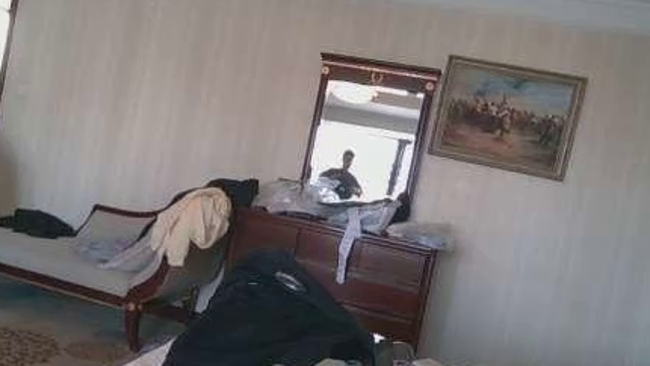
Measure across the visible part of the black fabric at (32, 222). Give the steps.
Actual size ≈ 46.7 cm
Edges: (4, 217), (74, 231)
Size in pixels = √((74 - 4)² + (231 - 217)²) = 71 px
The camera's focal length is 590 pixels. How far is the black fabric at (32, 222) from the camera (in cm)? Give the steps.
Distance = focal length · actual size / size in pixels = 590 · 46.7 / 71 = 388.1 cm
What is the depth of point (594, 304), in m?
3.465
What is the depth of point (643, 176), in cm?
339.8
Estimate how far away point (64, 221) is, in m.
4.242
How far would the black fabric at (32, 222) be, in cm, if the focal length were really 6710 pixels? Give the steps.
Distance = focal length · actual size / size in pixels = 6710 · 46.7 / 71 = 4413.5 cm
